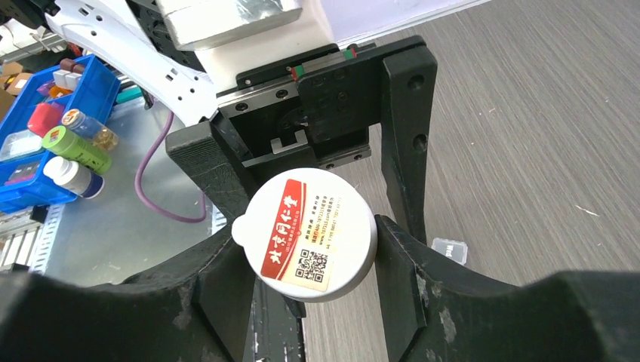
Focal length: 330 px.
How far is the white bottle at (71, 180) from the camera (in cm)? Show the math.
Actual size ≈ 5.1 cm
Edge pixels: (67, 189), (79, 165)
Size in pixels = √((79 - 67)² + (189 - 165)²) = 27 px
Depth = focal length × actual size / size in pixels = 330 × 5.1 / 27 = 62.3 cm
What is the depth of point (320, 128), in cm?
17.1
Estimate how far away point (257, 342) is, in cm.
42.3
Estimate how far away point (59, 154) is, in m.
0.582
